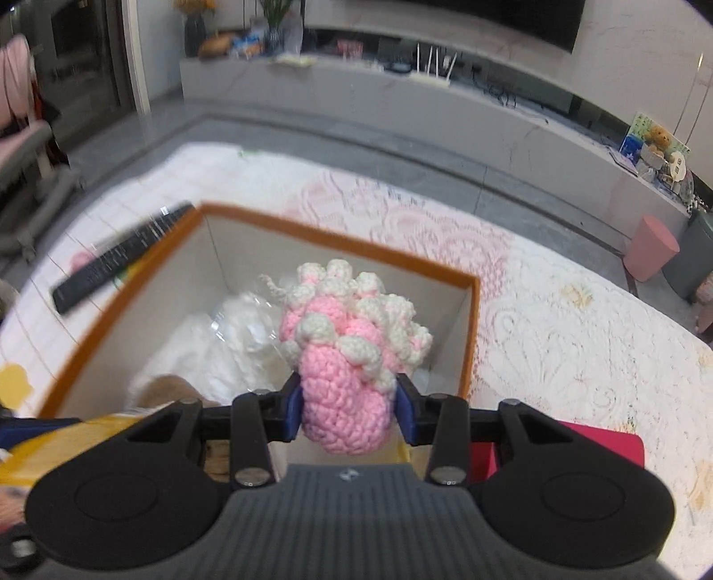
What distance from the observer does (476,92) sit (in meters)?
1.242

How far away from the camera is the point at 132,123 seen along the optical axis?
160.6cm

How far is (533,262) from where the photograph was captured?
1.332 feet

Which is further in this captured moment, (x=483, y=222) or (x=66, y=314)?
(x=483, y=222)

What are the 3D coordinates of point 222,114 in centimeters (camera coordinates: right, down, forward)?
(-73.8, -105.3, 158.6)

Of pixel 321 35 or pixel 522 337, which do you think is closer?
pixel 522 337

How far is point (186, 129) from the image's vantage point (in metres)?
1.484

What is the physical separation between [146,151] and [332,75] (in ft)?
3.301

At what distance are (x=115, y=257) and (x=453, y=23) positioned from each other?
1659mm

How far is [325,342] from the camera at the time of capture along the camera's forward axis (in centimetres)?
12.1

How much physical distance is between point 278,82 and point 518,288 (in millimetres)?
1719

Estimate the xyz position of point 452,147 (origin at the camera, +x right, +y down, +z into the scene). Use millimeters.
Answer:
(463, -714, 1399)

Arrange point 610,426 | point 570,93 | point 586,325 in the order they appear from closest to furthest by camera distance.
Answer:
point 610,426 → point 586,325 → point 570,93

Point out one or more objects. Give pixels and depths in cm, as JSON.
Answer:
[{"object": "pink crochet toy", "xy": [352, 353], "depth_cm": 11.7}, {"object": "orange-rimmed box", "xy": [339, 243], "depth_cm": 24.8}]

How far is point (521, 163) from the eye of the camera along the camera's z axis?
1.284 m

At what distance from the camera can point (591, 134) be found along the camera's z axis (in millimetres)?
1176

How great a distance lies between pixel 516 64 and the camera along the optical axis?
113.5 centimetres

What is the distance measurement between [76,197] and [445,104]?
1744 mm
